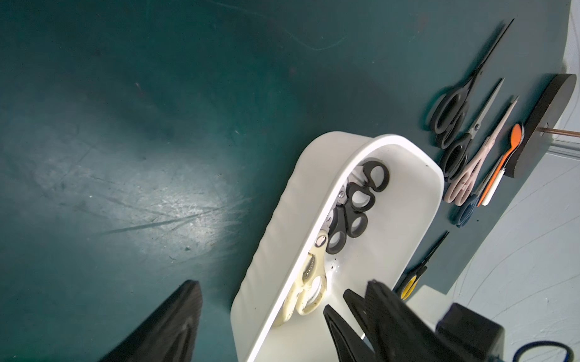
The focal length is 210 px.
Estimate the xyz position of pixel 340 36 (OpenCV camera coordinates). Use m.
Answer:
(0.041, -0.110, 0.169)

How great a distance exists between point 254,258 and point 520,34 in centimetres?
47.7

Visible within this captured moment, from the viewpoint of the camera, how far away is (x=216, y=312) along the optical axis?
0.213 metres

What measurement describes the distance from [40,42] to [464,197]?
0.563 meters

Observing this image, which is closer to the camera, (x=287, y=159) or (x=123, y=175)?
(x=123, y=175)

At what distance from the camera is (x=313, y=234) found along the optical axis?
0.141 metres

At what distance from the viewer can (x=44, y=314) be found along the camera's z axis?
136 mm

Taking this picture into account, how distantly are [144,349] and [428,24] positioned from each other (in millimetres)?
306

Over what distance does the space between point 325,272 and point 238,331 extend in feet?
0.427

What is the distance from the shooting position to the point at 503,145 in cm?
44.2

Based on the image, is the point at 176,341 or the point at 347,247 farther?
the point at 347,247

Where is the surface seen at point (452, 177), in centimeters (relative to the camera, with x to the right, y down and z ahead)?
(27.2, -0.5, 36.1)

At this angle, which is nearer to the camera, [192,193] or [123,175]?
[123,175]

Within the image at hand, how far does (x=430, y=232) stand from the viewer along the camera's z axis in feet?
1.369

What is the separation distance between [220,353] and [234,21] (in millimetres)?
298

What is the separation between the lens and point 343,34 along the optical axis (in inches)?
6.68

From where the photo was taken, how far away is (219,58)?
0.132 meters

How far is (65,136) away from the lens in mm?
110

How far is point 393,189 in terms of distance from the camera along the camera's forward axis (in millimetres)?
250

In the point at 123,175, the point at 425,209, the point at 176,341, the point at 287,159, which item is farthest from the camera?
the point at 425,209

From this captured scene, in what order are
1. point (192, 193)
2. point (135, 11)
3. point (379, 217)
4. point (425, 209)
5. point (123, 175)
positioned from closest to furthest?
point (135, 11) < point (123, 175) < point (192, 193) < point (425, 209) < point (379, 217)

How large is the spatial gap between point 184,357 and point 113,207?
0.331ft

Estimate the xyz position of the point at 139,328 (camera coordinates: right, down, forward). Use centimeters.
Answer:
(-5.1, 4.6, 7.1)
